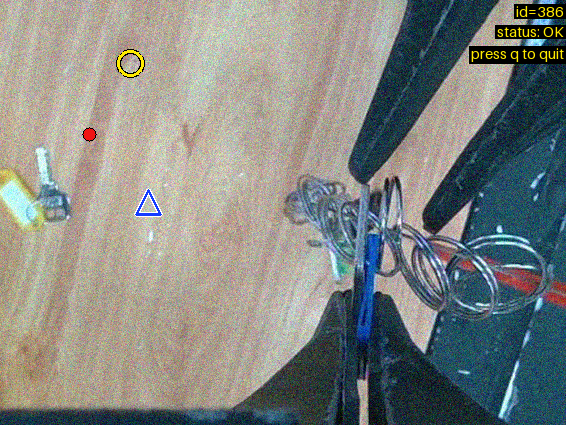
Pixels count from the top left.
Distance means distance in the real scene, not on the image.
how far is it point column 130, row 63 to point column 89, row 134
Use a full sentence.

The distance of point column 130, row 63 from point column 89, row 134 is about 2.2 inches.

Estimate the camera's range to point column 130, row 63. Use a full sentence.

Point column 130, row 63 lies at roughly 16.3 inches from the camera.

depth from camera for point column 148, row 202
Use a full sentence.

The picture puts point column 148, row 202 at a depth of 16.5 inches.

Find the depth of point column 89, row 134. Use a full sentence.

Measured from the camera, point column 89, row 134 is 16.6 inches away.

